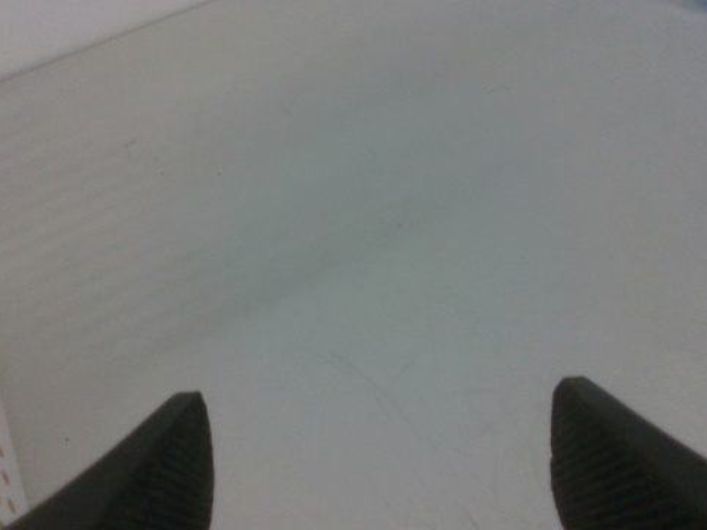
Between the surface at (261, 170) and the surface at (251, 401), which is further from where the shot was taken?
[A] the surface at (251, 401)
[B] the surface at (261, 170)
-> B
Between the surface at (533, 221) and the surface at (463, 89), which is further from where the shot was taken?
[A] the surface at (533, 221)
[B] the surface at (463, 89)
-> B
Distance, the surface at (261, 170) to the surface at (533, 221)?
[A] 350 millimetres
[B] 192 millimetres
[C] 1160 millimetres
[D] 637 millimetres
-> B
Say whether the surface at (296, 251) is located less than 600 millimetres from the camera that shot this.
[A] Yes
[B] No
-> A
Distance of the surface at (148, 252) from the lens?
[A] 125 millimetres
[B] 235 millimetres
[C] 444 millimetres
-> C
what depth is the surface at (485, 131) at
[A] 239 millimetres
[B] 475 millimetres
[C] 120 millimetres
[D] 61 millimetres
-> B
